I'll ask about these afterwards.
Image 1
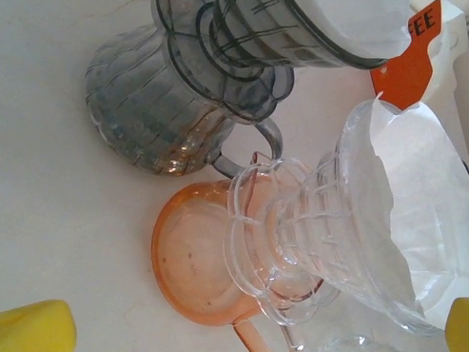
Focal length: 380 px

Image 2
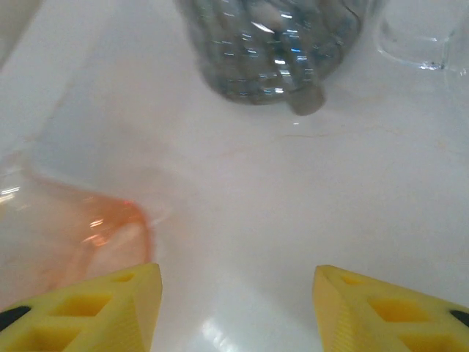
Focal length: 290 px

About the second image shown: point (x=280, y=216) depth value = 6.3 in.
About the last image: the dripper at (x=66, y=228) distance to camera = 9.5 in.
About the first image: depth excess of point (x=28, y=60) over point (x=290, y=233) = 2.3 in.
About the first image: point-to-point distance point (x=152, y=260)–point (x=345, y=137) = 6.6 in.
